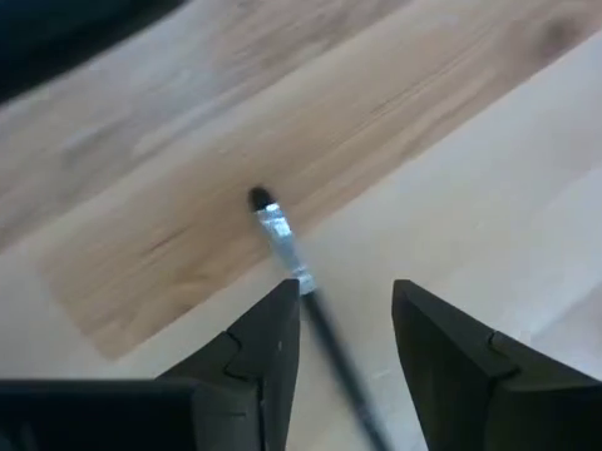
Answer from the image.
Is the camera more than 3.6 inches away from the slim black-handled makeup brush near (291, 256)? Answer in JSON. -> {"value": true}
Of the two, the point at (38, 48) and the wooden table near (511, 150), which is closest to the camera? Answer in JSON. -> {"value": "point at (38, 48)"}
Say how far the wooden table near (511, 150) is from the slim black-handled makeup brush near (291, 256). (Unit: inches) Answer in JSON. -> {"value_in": 3.5}
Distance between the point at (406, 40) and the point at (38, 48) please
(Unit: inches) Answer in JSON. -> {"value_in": 4.2}
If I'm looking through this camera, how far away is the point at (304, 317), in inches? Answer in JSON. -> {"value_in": 5.4}
